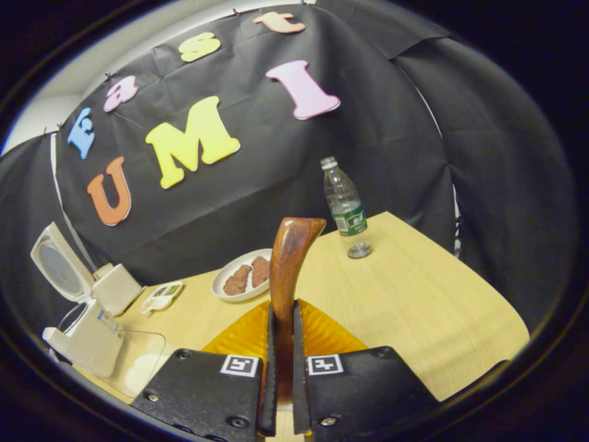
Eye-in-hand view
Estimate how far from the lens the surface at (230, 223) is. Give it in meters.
around 0.667 m
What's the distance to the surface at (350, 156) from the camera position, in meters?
around 0.617 m
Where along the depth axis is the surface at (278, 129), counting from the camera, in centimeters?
around 58.6 cm
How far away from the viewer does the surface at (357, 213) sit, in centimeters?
around 36.3 cm
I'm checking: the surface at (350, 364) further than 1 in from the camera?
yep
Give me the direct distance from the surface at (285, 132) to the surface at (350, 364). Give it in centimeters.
around 66.2 cm
